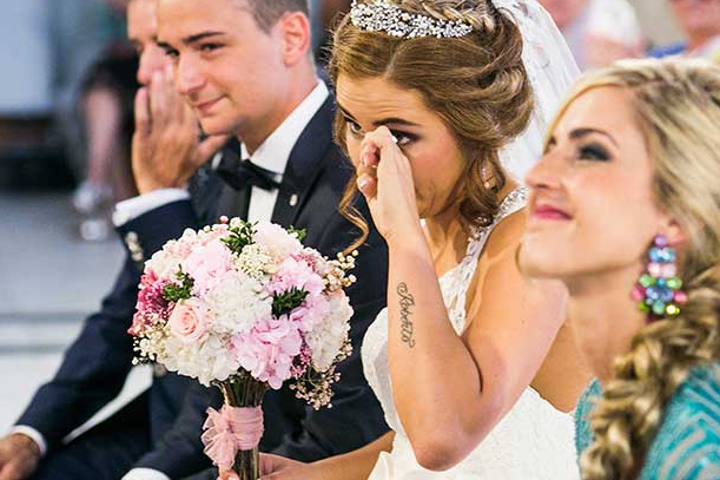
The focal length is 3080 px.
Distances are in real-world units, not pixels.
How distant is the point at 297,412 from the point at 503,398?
51.8 inches

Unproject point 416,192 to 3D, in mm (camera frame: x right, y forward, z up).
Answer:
(92, 4982, 76)

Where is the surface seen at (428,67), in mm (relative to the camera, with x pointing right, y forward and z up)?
(106, 4786, 267)

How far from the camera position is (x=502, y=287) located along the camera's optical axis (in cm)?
469

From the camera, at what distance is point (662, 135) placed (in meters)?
3.56

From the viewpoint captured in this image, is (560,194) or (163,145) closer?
(560,194)

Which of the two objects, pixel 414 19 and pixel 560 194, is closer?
pixel 560 194

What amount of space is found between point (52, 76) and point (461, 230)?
18064 mm

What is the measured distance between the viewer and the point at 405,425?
4.47 m

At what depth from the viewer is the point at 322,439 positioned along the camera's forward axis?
18.1 feet

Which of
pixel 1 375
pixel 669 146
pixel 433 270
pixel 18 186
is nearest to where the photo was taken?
pixel 669 146

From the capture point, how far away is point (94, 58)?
21.7m

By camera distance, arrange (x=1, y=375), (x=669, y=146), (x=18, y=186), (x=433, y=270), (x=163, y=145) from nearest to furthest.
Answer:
(x=669, y=146), (x=433, y=270), (x=163, y=145), (x=1, y=375), (x=18, y=186)

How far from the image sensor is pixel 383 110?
483cm

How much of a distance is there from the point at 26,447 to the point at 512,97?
1.98 m

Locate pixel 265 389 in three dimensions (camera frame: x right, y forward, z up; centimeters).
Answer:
(-15, 482, -23)

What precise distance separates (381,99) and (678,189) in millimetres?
1354

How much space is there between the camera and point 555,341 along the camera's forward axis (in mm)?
4967

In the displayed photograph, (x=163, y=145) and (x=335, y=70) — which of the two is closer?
(x=335, y=70)

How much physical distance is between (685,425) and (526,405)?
159 cm

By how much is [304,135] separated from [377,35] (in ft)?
4.27

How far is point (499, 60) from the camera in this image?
16.1 ft

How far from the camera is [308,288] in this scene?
4.62 m
